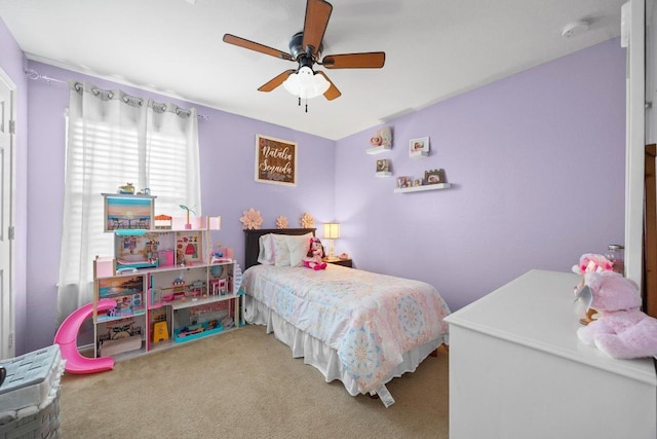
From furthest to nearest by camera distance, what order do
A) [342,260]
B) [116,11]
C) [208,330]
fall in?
[342,260], [208,330], [116,11]

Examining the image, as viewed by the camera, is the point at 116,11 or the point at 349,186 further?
the point at 349,186

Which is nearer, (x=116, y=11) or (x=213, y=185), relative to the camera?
(x=116, y=11)

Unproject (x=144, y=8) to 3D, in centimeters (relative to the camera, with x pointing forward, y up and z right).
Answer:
(178, 145, -127)

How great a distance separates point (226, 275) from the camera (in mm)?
3219

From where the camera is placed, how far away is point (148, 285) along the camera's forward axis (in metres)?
2.58

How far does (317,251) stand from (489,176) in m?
2.21

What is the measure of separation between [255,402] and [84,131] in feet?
9.60

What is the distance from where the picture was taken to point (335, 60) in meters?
1.80

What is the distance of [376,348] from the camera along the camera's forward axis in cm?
182

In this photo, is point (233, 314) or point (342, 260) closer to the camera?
point (233, 314)

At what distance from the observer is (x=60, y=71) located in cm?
248

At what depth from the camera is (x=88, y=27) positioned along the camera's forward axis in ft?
6.44

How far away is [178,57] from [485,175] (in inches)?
127

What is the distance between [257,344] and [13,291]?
6.64 feet

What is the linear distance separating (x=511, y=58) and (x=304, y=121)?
8.25ft

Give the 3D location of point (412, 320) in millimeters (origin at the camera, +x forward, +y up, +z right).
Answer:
(2145, -835, 695)

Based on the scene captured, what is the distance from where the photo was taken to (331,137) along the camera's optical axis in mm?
4551

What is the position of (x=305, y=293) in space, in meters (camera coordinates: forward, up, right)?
(2.46, -0.71, -0.22)

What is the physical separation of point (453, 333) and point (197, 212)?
10.2 ft

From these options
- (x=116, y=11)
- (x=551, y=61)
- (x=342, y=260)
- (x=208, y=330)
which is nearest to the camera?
(x=116, y=11)

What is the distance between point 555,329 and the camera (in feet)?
2.76

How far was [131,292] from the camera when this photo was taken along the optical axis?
2.62 meters
